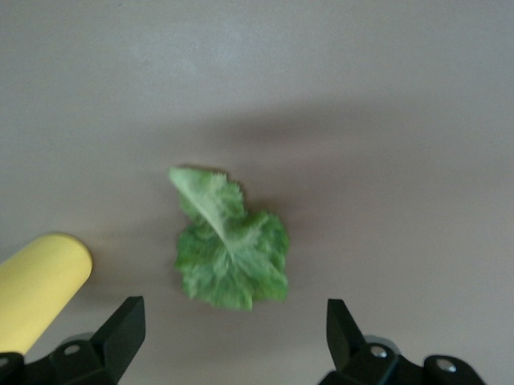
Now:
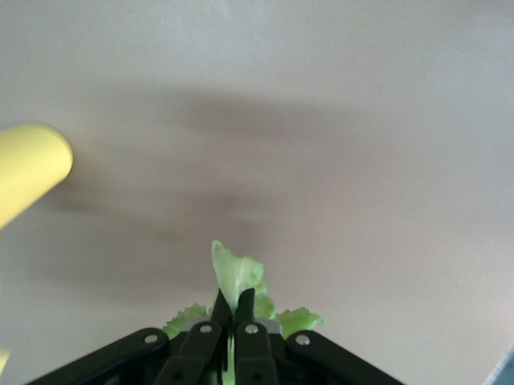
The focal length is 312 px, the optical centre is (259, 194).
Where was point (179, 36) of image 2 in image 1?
[154, 110]
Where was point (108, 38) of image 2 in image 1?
[89, 135]
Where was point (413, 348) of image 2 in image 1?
out of view
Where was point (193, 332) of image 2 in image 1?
on the gripper
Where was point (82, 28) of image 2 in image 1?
[64, 134]
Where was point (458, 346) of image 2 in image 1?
out of view
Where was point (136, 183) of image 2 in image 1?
[156, 265]
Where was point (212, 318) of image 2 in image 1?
on the gripper
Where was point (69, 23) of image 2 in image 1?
[52, 133]
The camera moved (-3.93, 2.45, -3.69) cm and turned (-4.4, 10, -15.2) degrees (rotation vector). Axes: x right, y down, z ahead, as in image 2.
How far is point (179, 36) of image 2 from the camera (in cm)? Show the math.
In image 1: (154, 110)
Lens distortion: small
Without the rotation = (154, 110) rotated by (4.4, -10, 15.2) degrees = (118, 42)
Parallax in x = 118 - 179 = -61 px
Pixels from centre = 118 - 259 = -141 px
Depth = (focal length * move right - pixels from centre * move ahead) / parallax = (312 * (-3.93) - (-141) * (-3.69)) / (-61) = (-1226.16 - 520.29) / (-61) = -1746.45 / (-61) = 28.6 cm
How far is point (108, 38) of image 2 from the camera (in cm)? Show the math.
In image 1: (89, 135)
Lens distortion: small
Without the rotation = (89, 135) rotated by (4.4, -10, 15.2) degrees = (34, 44)
Parallax in x = 34 - 108 = -74 px
Pixels from centre = 34 - 259 = -225 px
Depth = (focal length * move right - pixels from centre * move ahead) / parallax = (312 * (-3.93) - (-225) * (-3.69)) / (-74) = (-1226.16 - 830.25) / (-74) = -2056.41 / (-74) = 27.8 cm
